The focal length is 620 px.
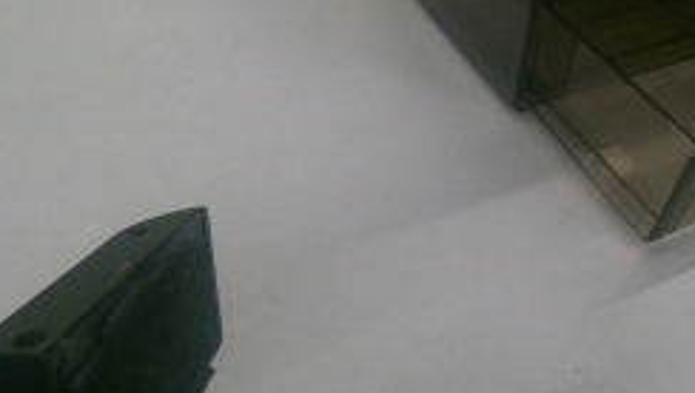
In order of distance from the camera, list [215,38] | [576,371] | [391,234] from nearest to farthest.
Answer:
1. [576,371]
2. [391,234]
3. [215,38]

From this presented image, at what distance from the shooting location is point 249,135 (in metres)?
0.185

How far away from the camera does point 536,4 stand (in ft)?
0.521

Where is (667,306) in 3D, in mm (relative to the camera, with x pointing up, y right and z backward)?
(-26, 76, -137)

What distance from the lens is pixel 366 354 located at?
0.135 meters

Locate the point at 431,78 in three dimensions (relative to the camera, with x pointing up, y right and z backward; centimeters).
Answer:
(3.8, 2.7, -19.9)

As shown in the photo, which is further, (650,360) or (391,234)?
(391,234)

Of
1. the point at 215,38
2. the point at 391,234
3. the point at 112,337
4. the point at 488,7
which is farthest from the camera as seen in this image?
the point at 215,38

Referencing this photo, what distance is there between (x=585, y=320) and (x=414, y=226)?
0.159 ft

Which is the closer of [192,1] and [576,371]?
[576,371]

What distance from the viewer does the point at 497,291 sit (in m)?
0.144

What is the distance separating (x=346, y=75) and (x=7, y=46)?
0.112 meters

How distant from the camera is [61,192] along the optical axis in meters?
0.174

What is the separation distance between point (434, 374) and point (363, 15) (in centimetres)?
14.0

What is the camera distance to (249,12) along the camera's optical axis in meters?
0.229

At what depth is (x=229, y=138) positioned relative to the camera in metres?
0.185

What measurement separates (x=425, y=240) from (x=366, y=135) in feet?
0.139

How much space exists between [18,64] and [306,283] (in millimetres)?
130

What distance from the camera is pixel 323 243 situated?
0.157 metres

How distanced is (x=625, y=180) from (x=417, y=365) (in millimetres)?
72

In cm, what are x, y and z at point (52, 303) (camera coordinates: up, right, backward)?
(-1.1, -3.1, -6.9)

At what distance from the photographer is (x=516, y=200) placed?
0.533 ft
